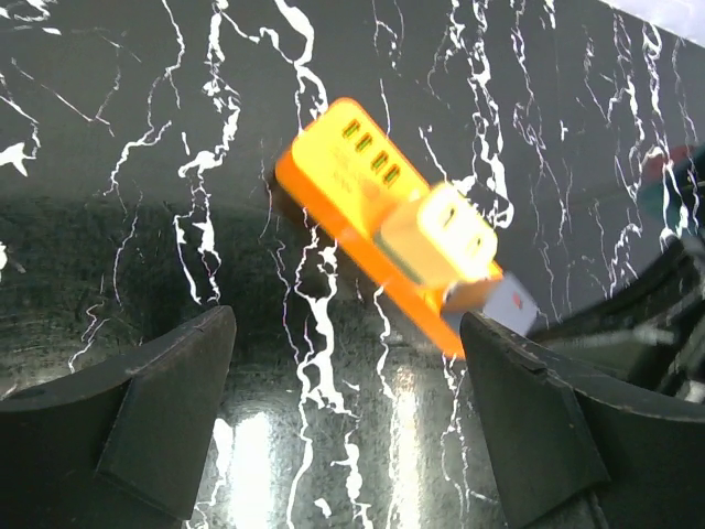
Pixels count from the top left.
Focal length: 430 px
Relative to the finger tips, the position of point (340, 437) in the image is lower.
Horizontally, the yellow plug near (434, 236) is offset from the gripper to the right.
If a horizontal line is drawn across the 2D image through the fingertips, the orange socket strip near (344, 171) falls above it.
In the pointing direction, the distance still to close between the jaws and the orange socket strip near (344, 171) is 90 millimetres.
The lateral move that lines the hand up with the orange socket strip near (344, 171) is 3 millimetres left.
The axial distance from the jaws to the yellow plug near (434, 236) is 43 millimetres.
